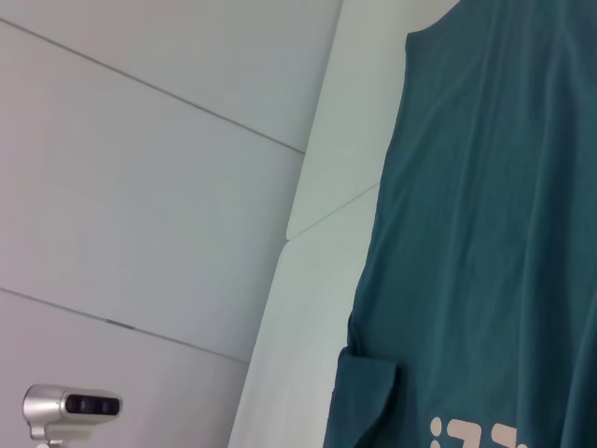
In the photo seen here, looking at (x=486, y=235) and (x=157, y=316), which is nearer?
(x=486, y=235)

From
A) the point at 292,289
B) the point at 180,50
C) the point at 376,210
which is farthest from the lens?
the point at 180,50

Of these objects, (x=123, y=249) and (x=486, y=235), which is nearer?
(x=486, y=235)

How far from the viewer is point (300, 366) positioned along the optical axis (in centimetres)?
72.7

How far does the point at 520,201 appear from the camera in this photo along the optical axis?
1.378 ft

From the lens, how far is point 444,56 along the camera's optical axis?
2.029 ft

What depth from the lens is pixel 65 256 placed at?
0.907 m

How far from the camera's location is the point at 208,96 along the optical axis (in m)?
1.018

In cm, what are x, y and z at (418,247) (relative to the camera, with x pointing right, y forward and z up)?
(10.8, 53.4, -2.0)

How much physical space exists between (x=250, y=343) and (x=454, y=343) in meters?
0.624

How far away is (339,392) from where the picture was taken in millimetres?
553

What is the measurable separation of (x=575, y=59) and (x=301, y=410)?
47.6 cm

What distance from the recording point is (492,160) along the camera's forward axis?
47.1 centimetres

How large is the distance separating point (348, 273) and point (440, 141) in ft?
0.655

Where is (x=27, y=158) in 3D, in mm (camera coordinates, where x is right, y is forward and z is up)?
(-435, 897, 108)

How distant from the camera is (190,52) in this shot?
1013mm

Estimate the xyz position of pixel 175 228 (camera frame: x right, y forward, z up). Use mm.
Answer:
(-221, 977, -2)

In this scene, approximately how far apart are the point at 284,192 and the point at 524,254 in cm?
69.4

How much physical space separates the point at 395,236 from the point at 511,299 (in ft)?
0.654

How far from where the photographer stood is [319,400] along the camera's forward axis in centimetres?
64.1

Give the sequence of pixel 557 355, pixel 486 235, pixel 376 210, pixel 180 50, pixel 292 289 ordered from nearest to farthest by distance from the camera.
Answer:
1. pixel 557 355
2. pixel 486 235
3. pixel 376 210
4. pixel 292 289
5. pixel 180 50

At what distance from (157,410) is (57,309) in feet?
0.755
